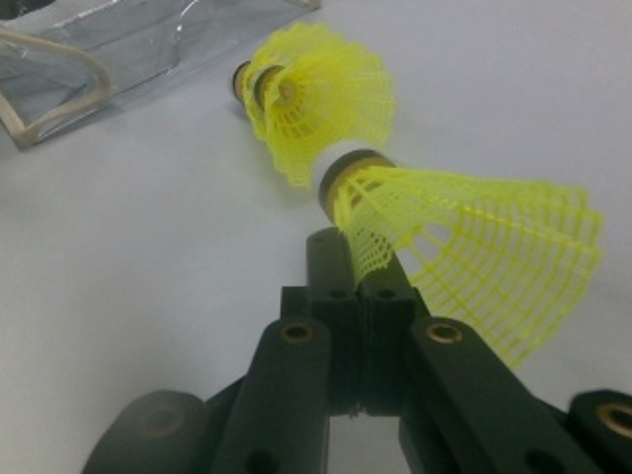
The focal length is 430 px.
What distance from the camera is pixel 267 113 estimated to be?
7.84 inches

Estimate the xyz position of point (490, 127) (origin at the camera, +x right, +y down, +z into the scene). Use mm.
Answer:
(89, -56, 221)

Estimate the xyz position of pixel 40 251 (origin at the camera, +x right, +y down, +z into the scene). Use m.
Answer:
(-0.136, 0.007, 0.207)

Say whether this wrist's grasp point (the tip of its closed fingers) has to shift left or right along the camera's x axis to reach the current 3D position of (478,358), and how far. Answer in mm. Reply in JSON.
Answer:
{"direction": "right", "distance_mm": 18}

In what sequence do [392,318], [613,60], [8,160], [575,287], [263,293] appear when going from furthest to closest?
[8,160], [613,60], [263,293], [575,287], [392,318]

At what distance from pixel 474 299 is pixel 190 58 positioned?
0.275 metres

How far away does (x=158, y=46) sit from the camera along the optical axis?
34.1 cm

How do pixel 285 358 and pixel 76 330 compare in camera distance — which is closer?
pixel 285 358

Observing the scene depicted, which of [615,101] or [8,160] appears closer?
[615,101]

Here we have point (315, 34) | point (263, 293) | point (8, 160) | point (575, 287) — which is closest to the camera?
point (575, 287)

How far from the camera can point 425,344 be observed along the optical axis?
68 millimetres

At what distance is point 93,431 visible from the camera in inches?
5.71

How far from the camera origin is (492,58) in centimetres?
26.2

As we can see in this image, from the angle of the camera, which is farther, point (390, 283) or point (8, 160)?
point (8, 160)

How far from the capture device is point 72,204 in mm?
227

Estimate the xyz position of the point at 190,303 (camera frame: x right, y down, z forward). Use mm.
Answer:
(-51, 27, 174)

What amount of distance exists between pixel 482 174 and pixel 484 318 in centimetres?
8.1

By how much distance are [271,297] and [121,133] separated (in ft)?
0.549

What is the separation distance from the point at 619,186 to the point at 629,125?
1.76 inches

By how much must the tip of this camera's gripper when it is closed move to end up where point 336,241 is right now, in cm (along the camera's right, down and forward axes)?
(-0.1, -0.5, -0.4)

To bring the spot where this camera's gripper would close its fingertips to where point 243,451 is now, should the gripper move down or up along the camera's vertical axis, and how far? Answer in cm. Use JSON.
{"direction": "down", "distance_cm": 1.8}

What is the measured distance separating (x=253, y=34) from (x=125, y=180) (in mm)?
167

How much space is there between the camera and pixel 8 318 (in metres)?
0.183

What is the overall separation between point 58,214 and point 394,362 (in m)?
0.212

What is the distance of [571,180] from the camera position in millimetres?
190

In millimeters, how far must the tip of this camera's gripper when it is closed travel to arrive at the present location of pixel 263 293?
68

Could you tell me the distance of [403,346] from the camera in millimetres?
74
